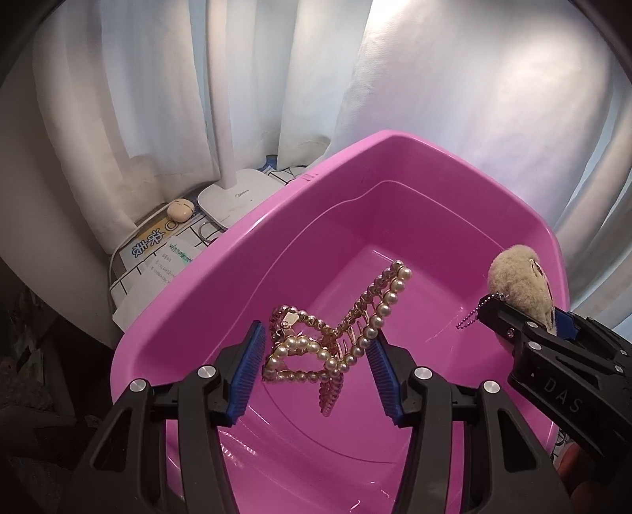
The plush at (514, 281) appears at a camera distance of 0.108 meters.
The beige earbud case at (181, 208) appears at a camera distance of 0.373 meters.
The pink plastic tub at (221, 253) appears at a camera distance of 0.125 meters.
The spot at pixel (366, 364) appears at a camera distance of 0.274 meters.
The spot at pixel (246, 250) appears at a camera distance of 0.139 meters.
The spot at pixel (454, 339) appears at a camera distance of 0.296 meters.
